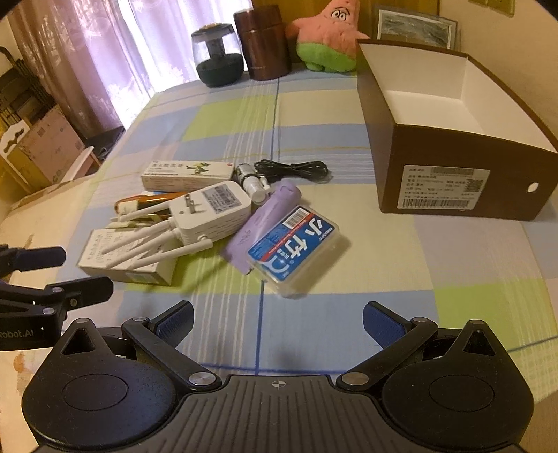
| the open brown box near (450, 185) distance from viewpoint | 22.4 centimeters. |
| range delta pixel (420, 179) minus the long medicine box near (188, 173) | -9.0 centimeters. |
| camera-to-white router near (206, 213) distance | 27.0 centimeters. |
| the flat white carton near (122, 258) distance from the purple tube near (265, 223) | 16.3 centimeters. |
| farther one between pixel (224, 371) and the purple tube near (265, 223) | The purple tube near (265, 223). |
